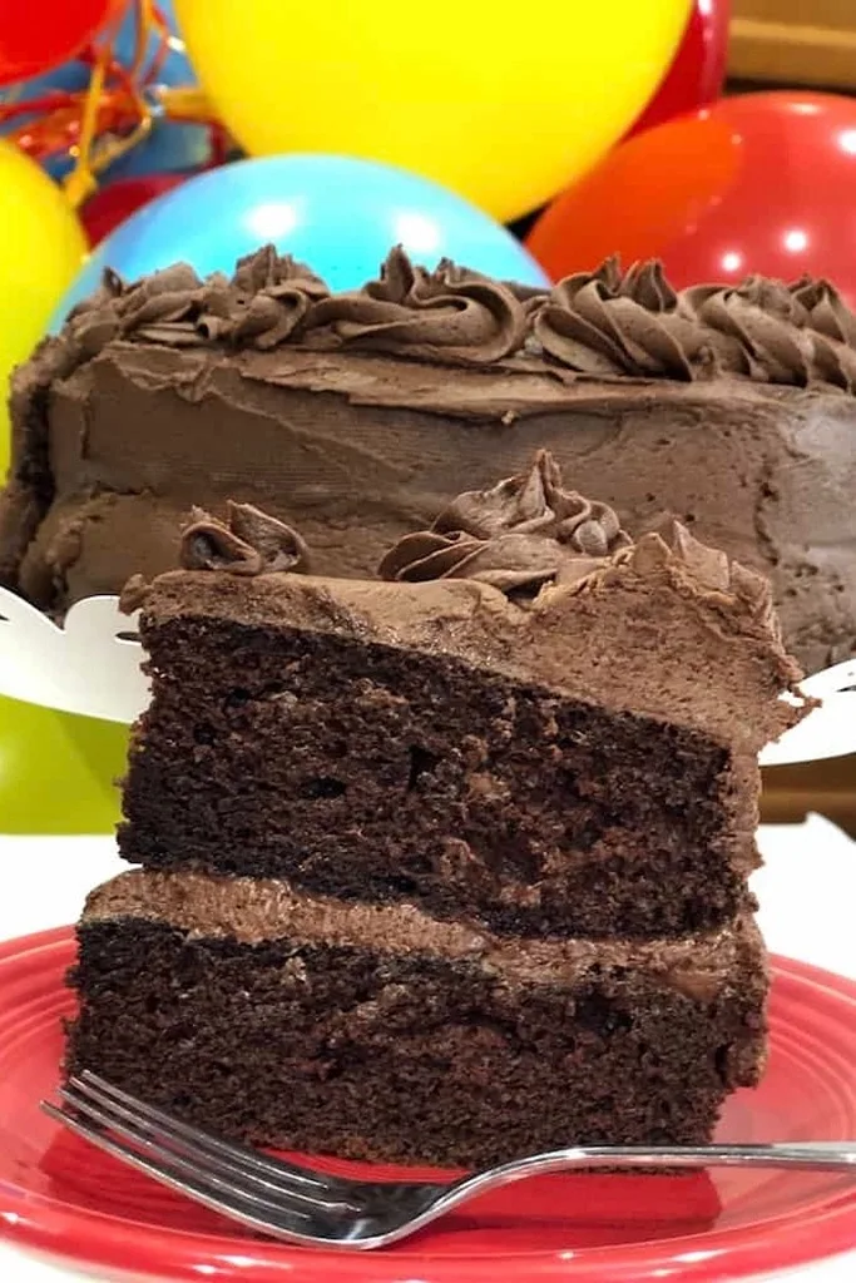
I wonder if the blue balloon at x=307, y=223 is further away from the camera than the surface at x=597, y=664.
yes
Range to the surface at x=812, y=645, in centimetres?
95.5cm
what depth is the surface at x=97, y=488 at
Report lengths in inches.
37.8in
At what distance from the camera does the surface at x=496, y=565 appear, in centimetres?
75.9cm
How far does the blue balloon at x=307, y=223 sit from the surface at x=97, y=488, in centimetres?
18.5cm
